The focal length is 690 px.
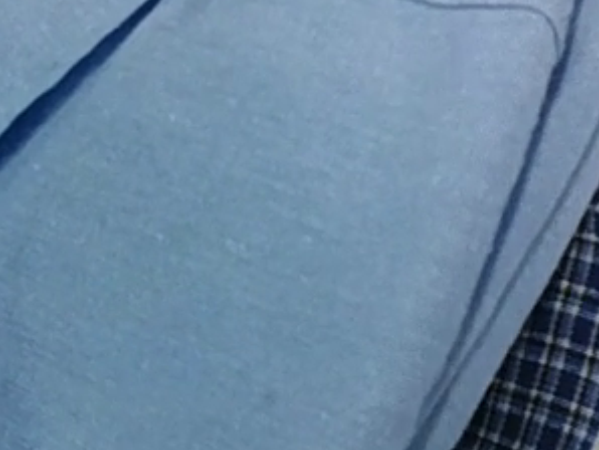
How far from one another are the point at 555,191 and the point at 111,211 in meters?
0.067

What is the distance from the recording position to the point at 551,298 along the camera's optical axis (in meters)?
0.112

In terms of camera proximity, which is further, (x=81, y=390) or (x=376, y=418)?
(x=81, y=390)

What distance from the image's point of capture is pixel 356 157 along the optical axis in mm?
94

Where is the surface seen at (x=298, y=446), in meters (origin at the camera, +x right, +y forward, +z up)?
(0.000, 0.082, -0.027)

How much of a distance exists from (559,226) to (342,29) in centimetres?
4.3

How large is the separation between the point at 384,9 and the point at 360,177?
0.093 feet

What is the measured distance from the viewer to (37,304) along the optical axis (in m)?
0.108

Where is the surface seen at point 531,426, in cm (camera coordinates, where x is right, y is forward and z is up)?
(3.9, 10.6, -3.2)

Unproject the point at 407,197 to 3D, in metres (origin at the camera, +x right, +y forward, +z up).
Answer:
(0.014, 0.089, 0.004)

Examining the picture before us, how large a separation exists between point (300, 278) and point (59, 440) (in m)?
0.046

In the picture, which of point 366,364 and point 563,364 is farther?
point 563,364

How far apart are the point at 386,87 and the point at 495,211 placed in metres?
0.024

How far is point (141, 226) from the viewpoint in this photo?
10.5 centimetres

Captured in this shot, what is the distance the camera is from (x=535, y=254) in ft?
0.304

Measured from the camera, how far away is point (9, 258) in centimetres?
11.2

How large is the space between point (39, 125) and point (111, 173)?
2.2 centimetres

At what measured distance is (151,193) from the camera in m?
0.106

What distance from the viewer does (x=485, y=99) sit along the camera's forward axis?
8.9cm

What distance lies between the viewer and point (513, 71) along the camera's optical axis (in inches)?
3.52

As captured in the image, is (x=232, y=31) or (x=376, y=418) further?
(x=232, y=31)
